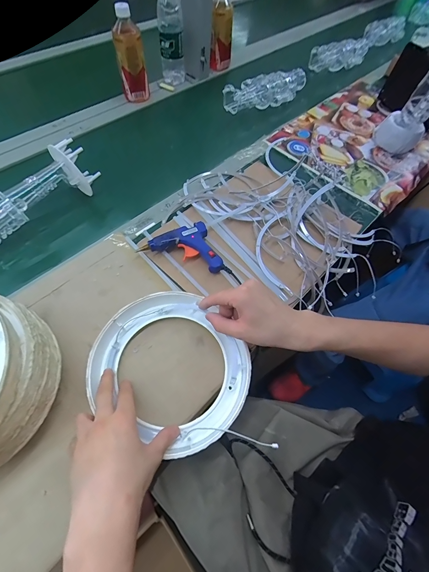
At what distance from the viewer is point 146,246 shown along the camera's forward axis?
49.6 cm

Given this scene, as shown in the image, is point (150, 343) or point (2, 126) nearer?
point (150, 343)

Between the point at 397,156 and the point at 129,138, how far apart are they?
2.468 feet

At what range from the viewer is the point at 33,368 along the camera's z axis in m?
0.308

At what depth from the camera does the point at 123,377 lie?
1.288 feet

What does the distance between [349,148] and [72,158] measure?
0.648m

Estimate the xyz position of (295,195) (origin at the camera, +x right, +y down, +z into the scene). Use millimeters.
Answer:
(166, -187, 569)

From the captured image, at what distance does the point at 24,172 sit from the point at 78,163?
314 mm

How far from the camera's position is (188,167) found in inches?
35.94

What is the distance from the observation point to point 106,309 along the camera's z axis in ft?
1.485

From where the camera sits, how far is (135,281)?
475 millimetres

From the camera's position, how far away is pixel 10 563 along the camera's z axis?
0.298 meters

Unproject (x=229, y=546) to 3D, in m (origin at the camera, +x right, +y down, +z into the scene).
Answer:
(0.020, 0.354, 0.376)

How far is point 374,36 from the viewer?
1.052 meters

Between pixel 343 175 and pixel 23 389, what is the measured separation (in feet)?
2.383

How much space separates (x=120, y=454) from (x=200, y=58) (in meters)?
0.964

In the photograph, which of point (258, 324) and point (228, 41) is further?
point (228, 41)

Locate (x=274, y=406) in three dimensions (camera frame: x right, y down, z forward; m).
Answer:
(0.102, 0.204, 0.468)

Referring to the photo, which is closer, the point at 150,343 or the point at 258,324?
the point at 258,324

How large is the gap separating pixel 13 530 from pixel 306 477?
0.378 metres

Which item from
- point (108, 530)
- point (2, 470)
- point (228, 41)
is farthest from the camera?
point (228, 41)

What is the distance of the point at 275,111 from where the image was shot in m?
0.801

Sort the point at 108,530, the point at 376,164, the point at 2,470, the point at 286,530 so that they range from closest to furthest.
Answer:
the point at 108,530 → the point at 2,470 → the point at 286,530 → the point at 376,164
